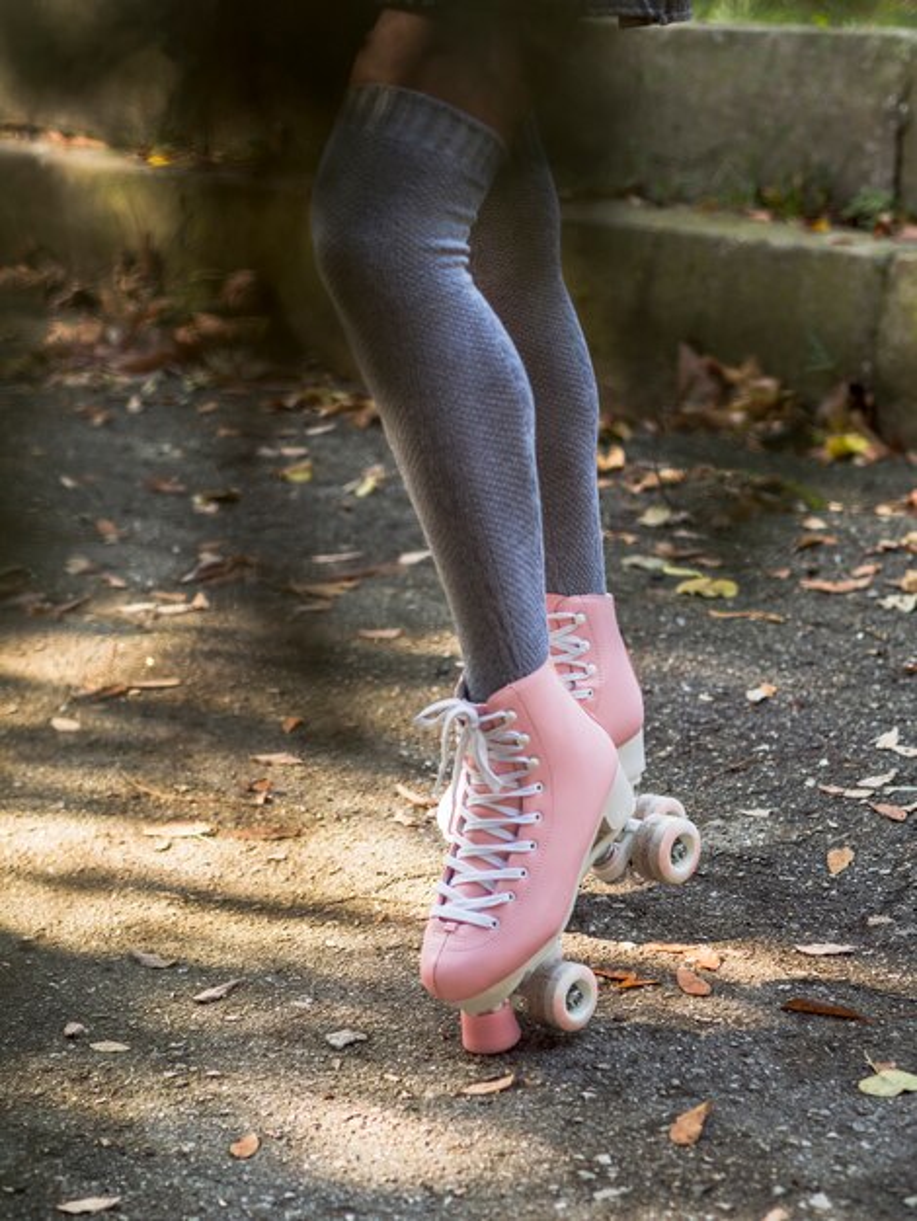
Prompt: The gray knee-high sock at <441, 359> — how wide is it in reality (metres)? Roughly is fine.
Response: That'd be about 0.11 metres.

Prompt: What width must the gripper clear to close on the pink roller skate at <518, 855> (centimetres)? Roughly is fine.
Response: I'd estimate 12 centimetres.

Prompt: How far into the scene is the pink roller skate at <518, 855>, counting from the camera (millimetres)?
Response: That's 2085 millimetres.

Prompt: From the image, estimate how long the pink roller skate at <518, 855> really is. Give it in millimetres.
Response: Around 311 millimetres, longest side.

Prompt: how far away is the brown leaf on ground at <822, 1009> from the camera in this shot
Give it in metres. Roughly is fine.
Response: The brown leaf on ground at <822, 1009> sits about 2.18 metres away.

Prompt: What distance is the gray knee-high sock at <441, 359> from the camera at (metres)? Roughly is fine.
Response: Close to 1.95 metres.

